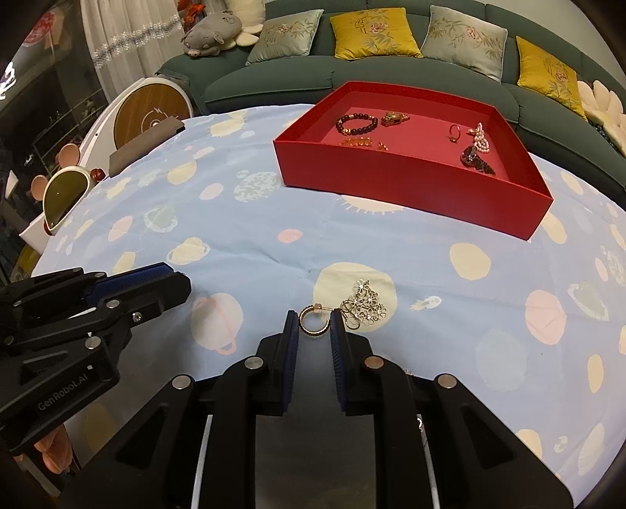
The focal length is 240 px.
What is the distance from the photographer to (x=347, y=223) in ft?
0.61

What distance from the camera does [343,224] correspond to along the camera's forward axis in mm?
187

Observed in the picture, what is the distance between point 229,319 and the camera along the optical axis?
14.9cm

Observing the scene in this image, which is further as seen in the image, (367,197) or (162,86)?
(162,86)

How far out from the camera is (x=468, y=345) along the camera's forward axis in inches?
4.52

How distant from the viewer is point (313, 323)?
0.462 ft

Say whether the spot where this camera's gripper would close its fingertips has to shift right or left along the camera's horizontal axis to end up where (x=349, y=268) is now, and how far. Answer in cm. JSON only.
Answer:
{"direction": "right", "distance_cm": 2.4}

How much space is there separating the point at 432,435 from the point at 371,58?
114.9cm

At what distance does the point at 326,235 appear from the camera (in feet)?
0.60

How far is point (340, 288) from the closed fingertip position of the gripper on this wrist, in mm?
32

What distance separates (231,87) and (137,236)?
3.421 feet

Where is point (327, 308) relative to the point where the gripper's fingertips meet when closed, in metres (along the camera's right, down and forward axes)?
(0.008, -0.003, 0.017)

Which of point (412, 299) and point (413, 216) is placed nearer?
point (412, 299)

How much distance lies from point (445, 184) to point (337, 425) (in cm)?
17.3

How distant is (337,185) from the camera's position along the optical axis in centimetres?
20.2

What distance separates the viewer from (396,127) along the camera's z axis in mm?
288

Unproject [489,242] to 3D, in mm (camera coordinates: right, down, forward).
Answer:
(142, -9, 156)

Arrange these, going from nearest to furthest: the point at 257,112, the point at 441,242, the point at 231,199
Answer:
the point at 441,242
the point at 231,199
the point at 257,112

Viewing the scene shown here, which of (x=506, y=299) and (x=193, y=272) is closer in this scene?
(x=506, y=299)

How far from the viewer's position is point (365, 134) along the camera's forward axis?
0.28 meters

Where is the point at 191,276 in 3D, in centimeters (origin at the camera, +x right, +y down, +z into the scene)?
(-9.8, 1.8, 17.6)

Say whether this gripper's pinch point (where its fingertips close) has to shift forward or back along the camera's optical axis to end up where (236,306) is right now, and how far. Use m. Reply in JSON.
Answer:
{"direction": "forward", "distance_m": 0.026}

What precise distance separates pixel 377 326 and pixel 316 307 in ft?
0.13

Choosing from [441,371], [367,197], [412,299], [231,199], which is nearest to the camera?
[441,371]

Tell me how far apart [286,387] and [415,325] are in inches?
3.52

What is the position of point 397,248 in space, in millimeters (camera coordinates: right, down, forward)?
(60, -4, 166)

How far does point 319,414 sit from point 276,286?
8.7 centimetres
